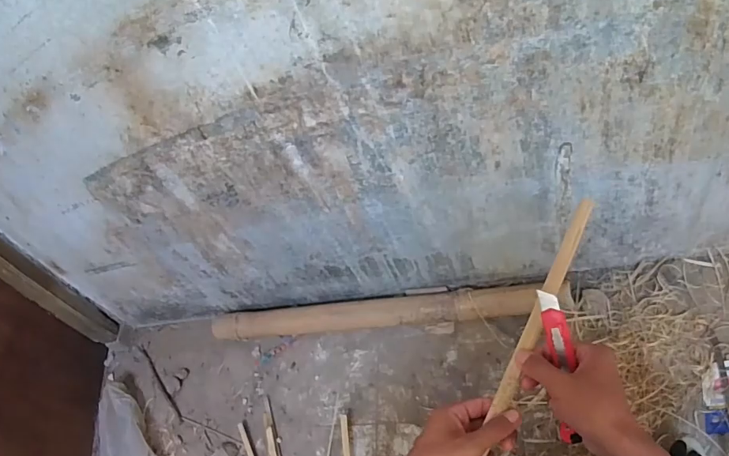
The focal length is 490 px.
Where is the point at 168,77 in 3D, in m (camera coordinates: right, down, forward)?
(-0.287, -0.222, 0.644)

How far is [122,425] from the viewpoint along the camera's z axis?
106.8 cm

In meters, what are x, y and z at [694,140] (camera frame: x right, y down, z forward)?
(0.517, -0.160, 0.645)

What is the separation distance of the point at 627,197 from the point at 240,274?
81.2cm

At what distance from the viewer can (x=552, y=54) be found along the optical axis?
58.3cm

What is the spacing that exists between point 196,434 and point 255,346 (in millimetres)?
268

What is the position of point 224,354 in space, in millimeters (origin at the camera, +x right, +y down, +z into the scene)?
(-355, 301, 1150)

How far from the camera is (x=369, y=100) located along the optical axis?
0.677m

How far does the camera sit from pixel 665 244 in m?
0.874

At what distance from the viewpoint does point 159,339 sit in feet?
4.161

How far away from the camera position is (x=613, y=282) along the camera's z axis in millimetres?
924

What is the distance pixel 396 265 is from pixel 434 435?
62.5cm

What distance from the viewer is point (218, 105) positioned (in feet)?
2.267

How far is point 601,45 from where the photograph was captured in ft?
1.831

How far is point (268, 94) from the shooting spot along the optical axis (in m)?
0.676
